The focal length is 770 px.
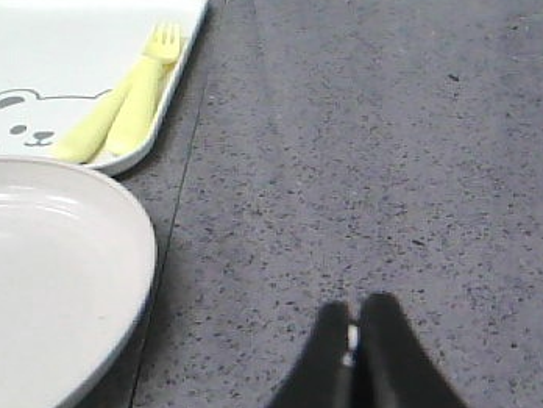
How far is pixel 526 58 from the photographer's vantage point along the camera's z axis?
0.523m

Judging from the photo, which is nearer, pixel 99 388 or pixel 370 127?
pixel 99 388

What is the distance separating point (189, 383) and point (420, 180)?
171 mm

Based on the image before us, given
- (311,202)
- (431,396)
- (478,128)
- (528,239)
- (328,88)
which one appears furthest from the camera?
(328,88)

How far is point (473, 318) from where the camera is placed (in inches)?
13.10

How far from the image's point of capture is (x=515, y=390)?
301 mm

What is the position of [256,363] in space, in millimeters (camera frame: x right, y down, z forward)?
(-6, 65, 325)

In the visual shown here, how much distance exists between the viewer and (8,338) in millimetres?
349

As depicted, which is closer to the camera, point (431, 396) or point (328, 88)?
point (431, 396)

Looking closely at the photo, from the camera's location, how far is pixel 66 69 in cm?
55.2

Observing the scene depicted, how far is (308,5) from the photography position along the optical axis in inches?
24.61

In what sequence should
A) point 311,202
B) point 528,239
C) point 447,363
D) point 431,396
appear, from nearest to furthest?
point 431,396, point 447,363, point 528,239, point 311,202

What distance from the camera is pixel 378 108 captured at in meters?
0.482

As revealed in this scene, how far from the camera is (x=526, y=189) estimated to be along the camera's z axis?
402 mm

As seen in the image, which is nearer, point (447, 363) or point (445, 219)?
point (447, 363)

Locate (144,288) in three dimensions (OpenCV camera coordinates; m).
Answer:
(-0.052, 0.034, 0.327)

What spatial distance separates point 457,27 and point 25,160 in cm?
33.2

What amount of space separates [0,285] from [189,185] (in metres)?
0.107

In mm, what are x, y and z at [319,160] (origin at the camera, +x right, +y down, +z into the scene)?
(27, -25, 440)

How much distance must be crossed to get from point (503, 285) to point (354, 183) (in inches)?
4.16

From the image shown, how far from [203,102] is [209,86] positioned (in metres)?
0.022

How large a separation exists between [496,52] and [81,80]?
0.956 feet

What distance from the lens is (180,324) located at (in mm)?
348
